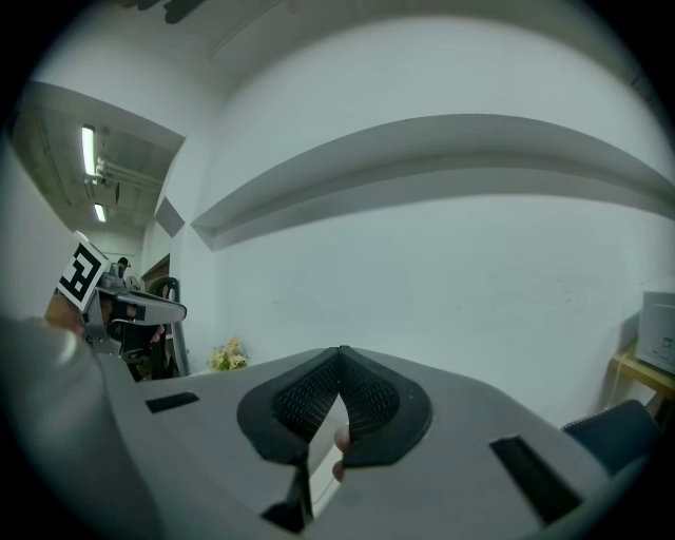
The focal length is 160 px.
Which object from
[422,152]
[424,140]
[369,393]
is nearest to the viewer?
[369,393]

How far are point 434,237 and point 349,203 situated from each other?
276mm

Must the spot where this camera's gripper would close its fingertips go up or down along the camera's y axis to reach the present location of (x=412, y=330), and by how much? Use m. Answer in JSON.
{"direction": "down", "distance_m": 0.117}

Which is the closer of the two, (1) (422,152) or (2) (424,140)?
(2) (424,140)

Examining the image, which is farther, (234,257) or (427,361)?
(234,257)

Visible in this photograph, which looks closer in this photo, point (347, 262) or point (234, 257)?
point (347, 262)

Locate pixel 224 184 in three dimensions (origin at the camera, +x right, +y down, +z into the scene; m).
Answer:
(-0.488, -0.360, 0.543)

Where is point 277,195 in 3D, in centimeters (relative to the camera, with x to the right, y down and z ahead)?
(-24.8, -29.6, 58.9)

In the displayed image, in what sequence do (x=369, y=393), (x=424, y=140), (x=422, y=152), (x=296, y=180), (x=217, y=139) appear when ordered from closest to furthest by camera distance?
1. (x=369, y=393)
2. (x=424, y=140)
3. (x=422, y=152)
4. (x=296, y=180)
5. (x=217, y=139)

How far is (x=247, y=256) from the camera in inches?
26.62

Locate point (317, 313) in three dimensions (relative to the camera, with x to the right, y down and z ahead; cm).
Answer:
(-7.0, 15.0, 51.6)

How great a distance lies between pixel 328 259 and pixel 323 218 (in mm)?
144

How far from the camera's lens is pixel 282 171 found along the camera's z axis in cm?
45.0

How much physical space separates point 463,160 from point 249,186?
0.717 metres

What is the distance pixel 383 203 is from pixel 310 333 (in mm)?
488

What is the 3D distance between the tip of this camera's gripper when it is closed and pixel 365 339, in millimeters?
386

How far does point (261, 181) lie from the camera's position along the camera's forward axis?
1.593 feet

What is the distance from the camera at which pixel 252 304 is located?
648 mm

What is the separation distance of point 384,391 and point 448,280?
15.99 inches

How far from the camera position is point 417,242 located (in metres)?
0.409

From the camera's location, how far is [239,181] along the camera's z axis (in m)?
0.491

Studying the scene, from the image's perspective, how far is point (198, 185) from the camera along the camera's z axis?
691 mm

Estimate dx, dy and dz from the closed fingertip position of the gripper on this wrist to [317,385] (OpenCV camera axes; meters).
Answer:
(-0.006, 0.018, -0.023)

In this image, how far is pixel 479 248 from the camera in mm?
341

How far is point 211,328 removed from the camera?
764mm

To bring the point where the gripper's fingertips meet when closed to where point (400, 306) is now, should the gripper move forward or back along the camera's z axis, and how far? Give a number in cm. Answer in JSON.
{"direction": "forward", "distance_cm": 31.1}
